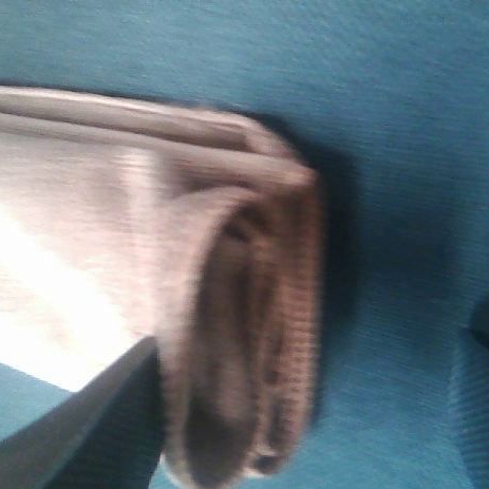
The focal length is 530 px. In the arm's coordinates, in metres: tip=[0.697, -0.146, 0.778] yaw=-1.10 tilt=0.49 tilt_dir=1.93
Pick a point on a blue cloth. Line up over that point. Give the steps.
Blue cloth: at (471, 132)
Spot straight below the gripper: (351, 324)
Error right in the picture ≈ 0.025 m
Error up in the picture ≈ 0.052 m
Picture right, in the arm's axes = (cos(yaw), sin(yaw)) = (cos(-1.10), sin(-1.10)) = (0.454, -0.891)
Picture up, in the arm's axes = (-sin(yaw), cos(yaw)) = (0.891, 0.454)
Move = error right × picture right + error up × picture up = 0.025 × (0.454, -0.891) + 0.052 × (0.891, 0.454) = (0.058, 0.001) m
Target = tip + move = (0.697, -0.146) + (0.058, 0.001) = (0.755, -0.145) m
Length of the move = √(0.058² + 0.001²) = 0.058 m
Lined up already (within 0.02 m)? 0.058 ≥ 0.02, so no
